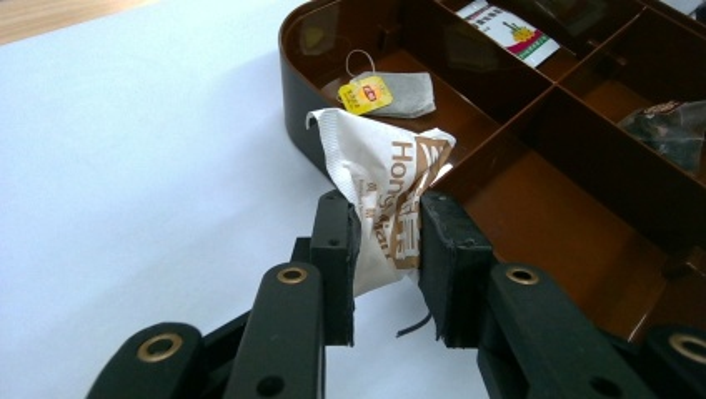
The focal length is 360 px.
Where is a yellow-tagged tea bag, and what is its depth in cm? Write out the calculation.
Pixel: (367, 95)
Edge pixels: (343, 103), (387, 87)
Apparent size = √((387 − 343)² + (103 − 87)²) = 47 px
Physical size ≈ 3.2 cm
Depth = focal length × physical size ÷ apparent size = 360 × 3.2 ÷ 47 = 24.5 cm
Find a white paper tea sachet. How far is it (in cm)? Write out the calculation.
Pixel: (385, 160)
Edge pixels: (377, 121), (417, 265)
Apparent size = √((417 − 377)² + (265 − 121)²) = 149 px
Physical size ≈ 3.9 cm
Depth = focal length × physical size ÷ apparent size = 360 × 3.9 ÷ 149 = 9.4 cm
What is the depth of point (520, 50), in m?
0.288
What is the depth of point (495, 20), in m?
0.301
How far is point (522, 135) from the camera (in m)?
0.245
